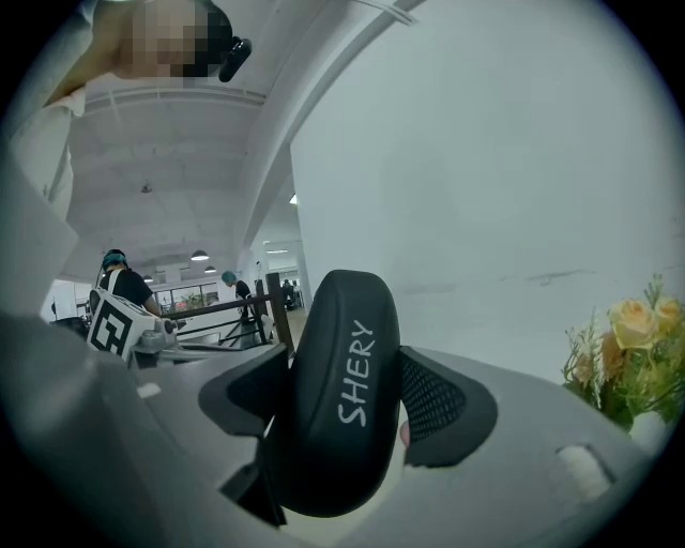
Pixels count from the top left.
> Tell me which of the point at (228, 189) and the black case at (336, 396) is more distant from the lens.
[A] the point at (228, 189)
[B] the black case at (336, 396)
A
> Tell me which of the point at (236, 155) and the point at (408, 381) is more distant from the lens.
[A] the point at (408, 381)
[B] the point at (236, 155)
B
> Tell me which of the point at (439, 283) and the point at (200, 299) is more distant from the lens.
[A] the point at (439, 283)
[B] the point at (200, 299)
B
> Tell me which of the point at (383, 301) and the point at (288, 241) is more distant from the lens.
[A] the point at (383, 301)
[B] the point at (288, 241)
B
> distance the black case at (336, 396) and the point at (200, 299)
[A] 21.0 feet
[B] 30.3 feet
A
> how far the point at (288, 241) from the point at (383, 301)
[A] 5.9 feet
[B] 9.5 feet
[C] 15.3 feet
C
